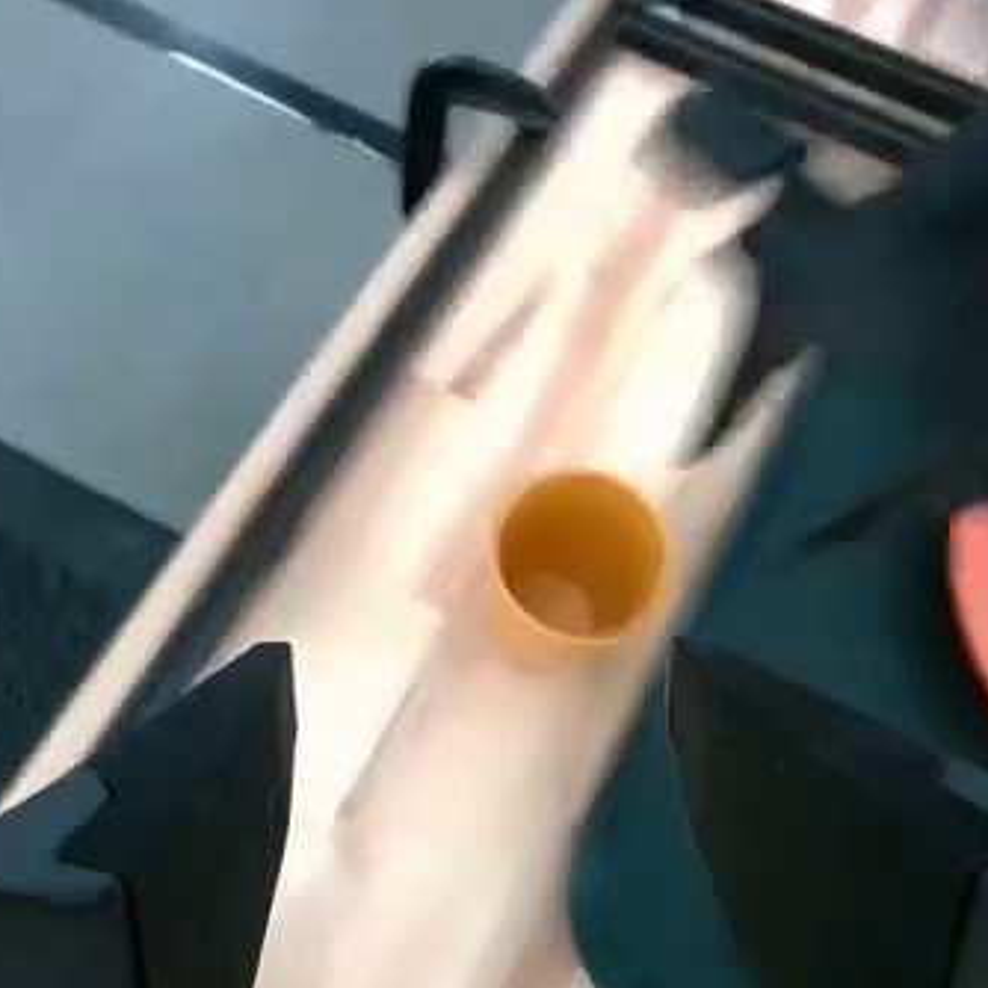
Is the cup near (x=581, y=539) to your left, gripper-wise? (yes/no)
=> No
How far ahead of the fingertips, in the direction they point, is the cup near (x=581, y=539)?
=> The cup near (x=581, y=539) lies ahead of the gripper tips, along the gripper axis, by 34.3 centimeters.
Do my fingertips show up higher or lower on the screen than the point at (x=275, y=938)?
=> The fingertips are higher in the photo.
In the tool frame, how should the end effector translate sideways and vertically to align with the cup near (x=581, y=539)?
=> Aligning the claw with the cup near (x=581, y=539) in the end effector's frame takes 8.2 centimeters to the right and 11.6 centimeters down.
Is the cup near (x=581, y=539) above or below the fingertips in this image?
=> In the image, the cup near (x=581, y=539) is above the fingertips.
